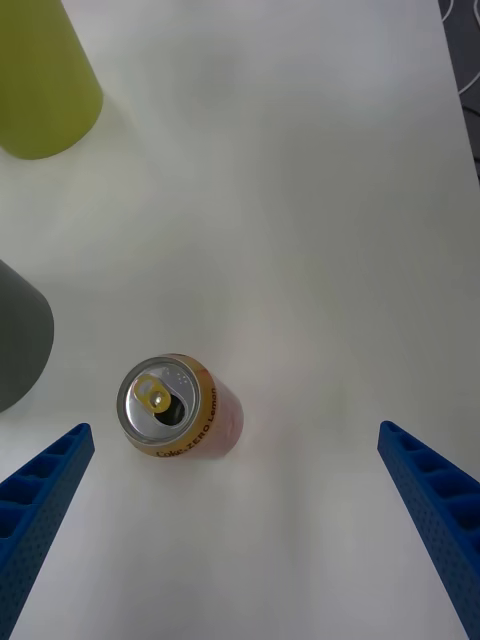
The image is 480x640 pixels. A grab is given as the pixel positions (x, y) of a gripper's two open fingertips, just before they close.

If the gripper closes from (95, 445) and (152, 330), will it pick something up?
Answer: No

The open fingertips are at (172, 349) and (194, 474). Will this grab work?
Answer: Yes

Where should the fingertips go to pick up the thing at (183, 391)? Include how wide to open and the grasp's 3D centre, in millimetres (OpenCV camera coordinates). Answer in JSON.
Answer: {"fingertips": [[151, 472], [204, 348]], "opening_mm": 87, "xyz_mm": [-40, 57, 262]}

